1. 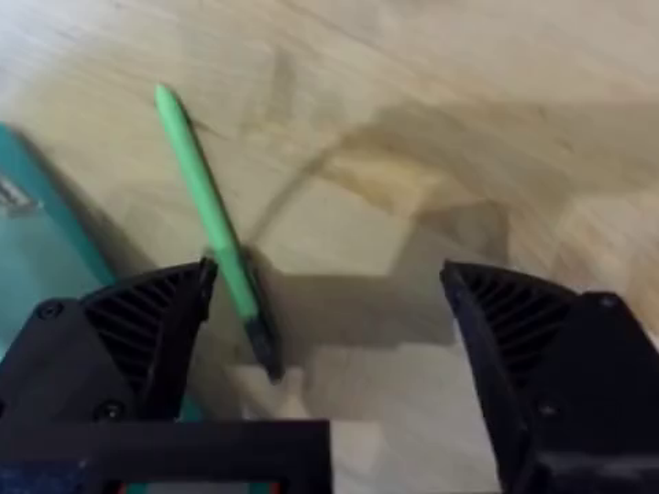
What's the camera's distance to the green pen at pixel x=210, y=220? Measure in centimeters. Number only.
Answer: 24
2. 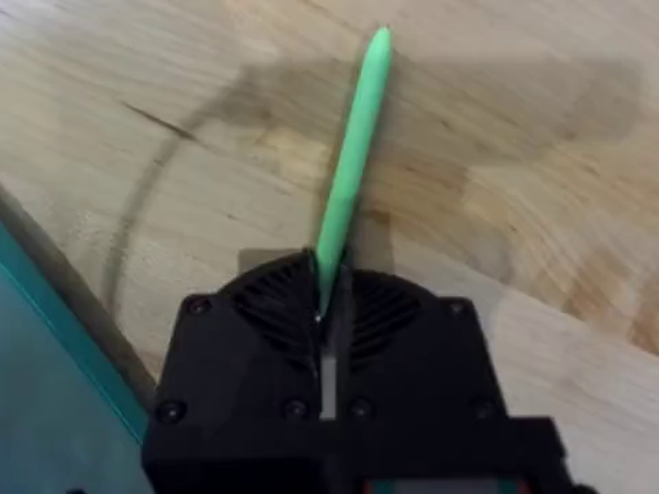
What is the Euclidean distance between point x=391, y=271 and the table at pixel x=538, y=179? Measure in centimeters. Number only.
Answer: 7
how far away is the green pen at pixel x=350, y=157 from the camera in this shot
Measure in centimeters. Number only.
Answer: 20
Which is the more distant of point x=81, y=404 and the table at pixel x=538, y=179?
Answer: table at pixel x=538, y=179
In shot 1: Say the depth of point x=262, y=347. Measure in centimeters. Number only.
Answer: 24
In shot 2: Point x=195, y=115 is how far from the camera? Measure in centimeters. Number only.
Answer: 19
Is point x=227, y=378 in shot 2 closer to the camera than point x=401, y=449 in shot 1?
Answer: Yes
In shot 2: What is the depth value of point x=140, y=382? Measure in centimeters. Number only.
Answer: 22
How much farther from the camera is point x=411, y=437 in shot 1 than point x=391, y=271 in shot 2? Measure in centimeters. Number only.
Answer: 3
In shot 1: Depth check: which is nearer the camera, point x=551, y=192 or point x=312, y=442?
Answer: point x=312, y=442
